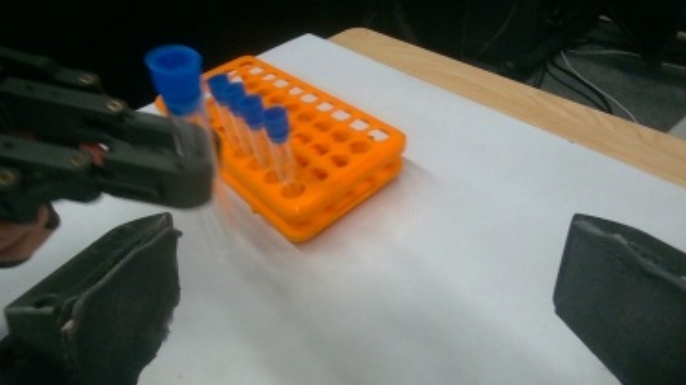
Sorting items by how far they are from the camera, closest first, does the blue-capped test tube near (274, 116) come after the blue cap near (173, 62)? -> Yes
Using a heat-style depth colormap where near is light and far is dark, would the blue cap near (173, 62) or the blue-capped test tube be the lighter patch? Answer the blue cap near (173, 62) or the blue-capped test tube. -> The blue cap
